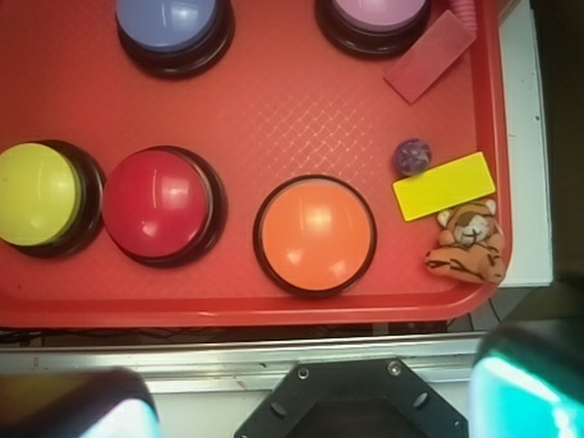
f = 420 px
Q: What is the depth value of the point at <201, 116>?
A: Its depth is about 13.2 inches.
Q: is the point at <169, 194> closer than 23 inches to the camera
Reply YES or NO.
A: YES
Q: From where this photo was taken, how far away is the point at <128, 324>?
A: Estimated at 12.4 inches.
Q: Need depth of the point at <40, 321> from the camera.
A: Depth: 12.5 inches.
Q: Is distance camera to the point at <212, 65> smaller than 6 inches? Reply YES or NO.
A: NO
